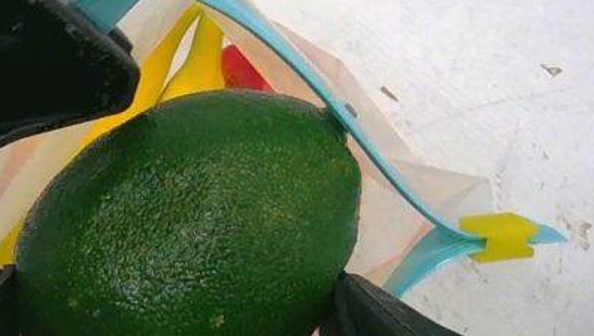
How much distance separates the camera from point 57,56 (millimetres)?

115mm

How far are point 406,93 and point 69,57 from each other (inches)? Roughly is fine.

12in

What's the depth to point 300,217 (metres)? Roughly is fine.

0.13m

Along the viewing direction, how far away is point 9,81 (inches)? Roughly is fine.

4in

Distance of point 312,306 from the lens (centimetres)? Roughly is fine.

13cm

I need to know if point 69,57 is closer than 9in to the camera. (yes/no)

yes

